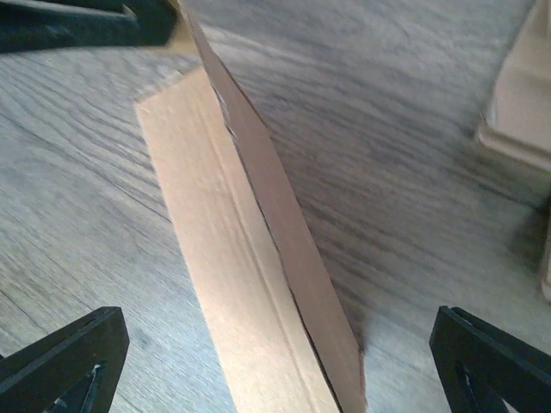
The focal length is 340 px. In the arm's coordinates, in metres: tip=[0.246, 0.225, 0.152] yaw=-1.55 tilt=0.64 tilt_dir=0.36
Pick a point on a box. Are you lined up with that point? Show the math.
Box: at (286, 344)
Spot straight below the gripper: (324, 293)
Gap right in the image ~ -0.008 m
Gap up in the image ~ -0.016 m
Image right, in the arm's axes = (cos(yaw), sin(yaw)) = (cos(-1.55), sin(-1.55)) = (0.021, -1.000)
Image up, in the arm's axes = (-sin(yaw), cos(yaw)) = (1.000, 0.021)
Move = gap right * image right + gap up * image up = -0.008 * (0.021, -1.000) + (-0.016) * (1.000, 0.021) = (-0.016, 0.008) m
New position = tip + move = (0.246, 0.225) + (-0.016, 0.008) = (0.230, 0.233) m
Length of the move = sqrt((-0.016)**2 + 0.008**2) = 0.018 m
Lined up (within 0.02 m)? 0.018 < 0.02, so yes
